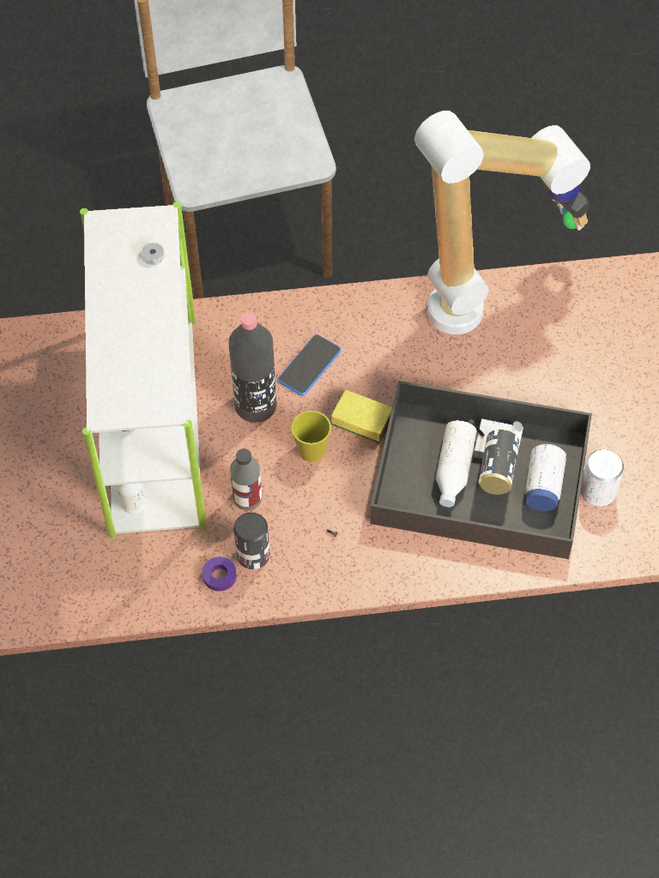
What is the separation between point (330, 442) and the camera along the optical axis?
11.447ft

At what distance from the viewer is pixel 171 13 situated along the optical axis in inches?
172.75

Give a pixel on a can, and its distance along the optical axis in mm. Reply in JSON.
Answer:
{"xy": [498, 461], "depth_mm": 3341}

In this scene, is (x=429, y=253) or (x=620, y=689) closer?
(x=620, y=689)

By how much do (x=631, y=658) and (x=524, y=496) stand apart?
1.02 metres

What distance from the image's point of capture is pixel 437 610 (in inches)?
170.52

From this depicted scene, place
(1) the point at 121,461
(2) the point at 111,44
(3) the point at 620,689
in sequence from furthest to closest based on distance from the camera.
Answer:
(2) the point at 111,44, (3) the point at 620,689, (1) the point at 121,461

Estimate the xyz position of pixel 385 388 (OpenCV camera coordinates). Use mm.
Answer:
(118, -105, 3555)

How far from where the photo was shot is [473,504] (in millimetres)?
3408

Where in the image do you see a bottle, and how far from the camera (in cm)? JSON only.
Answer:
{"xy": [132, 497], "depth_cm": 333.9}

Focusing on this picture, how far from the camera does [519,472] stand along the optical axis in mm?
3446

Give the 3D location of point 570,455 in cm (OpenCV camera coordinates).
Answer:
(49.3, 3.4, 346.6)

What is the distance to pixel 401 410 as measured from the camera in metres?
3.52

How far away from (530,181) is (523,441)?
176.6 centimetres

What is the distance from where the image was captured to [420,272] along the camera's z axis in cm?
488.6

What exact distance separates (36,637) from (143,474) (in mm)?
383

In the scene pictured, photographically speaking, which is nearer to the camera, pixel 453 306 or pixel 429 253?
pixel 453 306

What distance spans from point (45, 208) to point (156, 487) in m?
1.84

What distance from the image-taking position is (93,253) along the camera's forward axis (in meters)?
3.25
